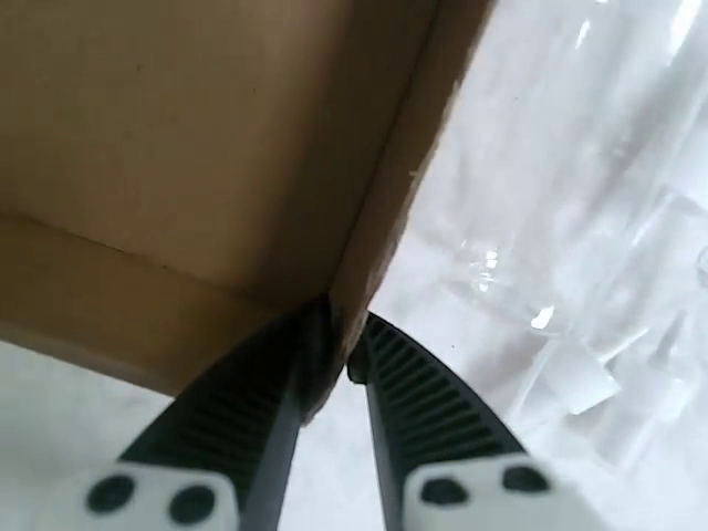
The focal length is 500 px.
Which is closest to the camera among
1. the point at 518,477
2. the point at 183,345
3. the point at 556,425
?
the point at 518,477

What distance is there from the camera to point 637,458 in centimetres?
18.7

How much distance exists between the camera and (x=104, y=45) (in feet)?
0.47

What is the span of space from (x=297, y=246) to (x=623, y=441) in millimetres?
141

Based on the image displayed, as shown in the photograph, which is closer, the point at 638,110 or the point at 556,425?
the point at 638,110

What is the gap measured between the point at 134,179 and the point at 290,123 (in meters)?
0.05

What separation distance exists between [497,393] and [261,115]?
12.7cm

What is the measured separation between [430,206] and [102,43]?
0.353ft

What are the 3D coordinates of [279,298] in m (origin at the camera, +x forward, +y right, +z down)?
(0.167, -0.029, 0.011)

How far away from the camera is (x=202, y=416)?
0.298 ft

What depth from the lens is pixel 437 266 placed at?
16.5 centimetres

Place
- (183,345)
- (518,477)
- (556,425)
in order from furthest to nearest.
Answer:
(556,425), (183,345), (518,477)

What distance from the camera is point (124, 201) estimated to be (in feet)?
0.52

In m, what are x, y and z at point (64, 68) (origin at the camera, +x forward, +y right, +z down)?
(0.147, -0.088, -0.058)

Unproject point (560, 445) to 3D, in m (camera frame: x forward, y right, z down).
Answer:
(0.191, 0.075, 0.068)

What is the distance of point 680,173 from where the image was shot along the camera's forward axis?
0.499 ft

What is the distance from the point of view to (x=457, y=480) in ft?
0.25

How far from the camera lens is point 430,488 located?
7.7 centimetres

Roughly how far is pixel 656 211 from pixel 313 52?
115 mm

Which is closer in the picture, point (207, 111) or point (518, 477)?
point (518, 477)

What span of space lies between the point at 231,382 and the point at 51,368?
0.12 metres

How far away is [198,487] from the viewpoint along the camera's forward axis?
73 millimetres

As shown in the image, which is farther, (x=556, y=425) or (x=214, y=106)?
(x=556, y=425)
